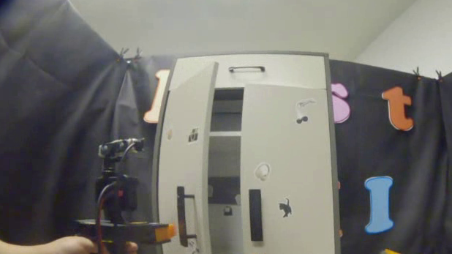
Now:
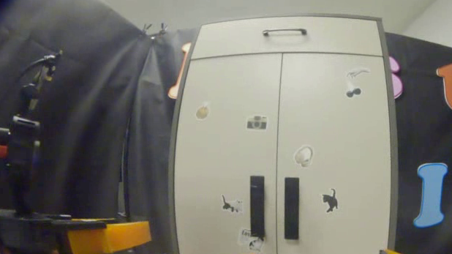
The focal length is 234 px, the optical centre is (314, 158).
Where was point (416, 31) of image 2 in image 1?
[366, 58]
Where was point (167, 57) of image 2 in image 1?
[142, 82]
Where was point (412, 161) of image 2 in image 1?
[359, 175]
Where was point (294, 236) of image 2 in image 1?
[259, 239]
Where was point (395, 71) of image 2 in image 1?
[343, 97]
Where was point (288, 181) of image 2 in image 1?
[252, 192]
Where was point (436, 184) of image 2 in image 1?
[383, 194]
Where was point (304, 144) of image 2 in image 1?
[262, 162]
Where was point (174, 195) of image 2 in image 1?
[156, 207]
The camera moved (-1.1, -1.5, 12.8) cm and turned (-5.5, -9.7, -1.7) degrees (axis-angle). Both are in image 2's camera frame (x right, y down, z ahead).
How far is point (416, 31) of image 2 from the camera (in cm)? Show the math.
In image 1: (366, 58)
Lens distortion: too large to triangulate
Depth ≈ 191.8 cm
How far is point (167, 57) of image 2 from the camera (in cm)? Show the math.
In image 1: (142, 82)
Lens distortion: too large to triangulate
Depth ≈ 79.9 cm
